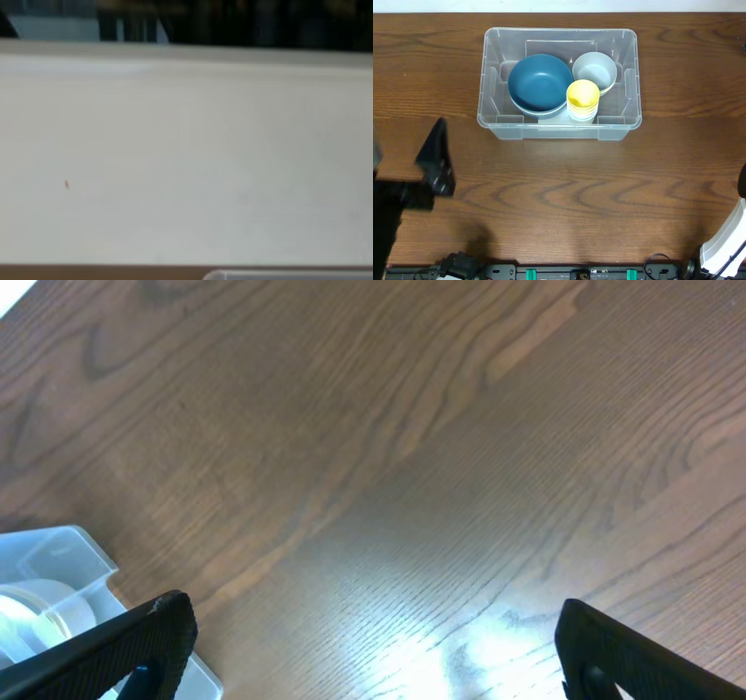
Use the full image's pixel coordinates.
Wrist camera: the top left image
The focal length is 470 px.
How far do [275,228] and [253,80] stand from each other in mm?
269

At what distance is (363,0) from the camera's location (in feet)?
2.257

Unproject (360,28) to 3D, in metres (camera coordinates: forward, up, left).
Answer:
(0.706, 0.170, -0.265)

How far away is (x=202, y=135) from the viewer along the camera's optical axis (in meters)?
0.711

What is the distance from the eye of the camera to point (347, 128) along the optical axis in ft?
2.270

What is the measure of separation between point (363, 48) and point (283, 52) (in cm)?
13.5

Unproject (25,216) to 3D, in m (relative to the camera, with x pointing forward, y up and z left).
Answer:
(0.802, -0.128, 0.261)

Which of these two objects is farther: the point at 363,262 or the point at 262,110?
the point at 363,262

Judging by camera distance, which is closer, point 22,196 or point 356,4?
point 356,4

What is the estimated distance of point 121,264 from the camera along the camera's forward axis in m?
0.844

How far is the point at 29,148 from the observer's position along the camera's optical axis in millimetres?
739

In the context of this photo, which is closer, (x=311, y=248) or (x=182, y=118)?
(x=182, y=118)

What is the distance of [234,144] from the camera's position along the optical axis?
0.715 m

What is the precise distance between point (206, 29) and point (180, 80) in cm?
10.4

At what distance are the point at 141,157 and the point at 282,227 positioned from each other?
26.4 cm

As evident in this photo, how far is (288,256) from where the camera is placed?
81.6 cm

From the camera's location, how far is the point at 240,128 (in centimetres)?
70.2
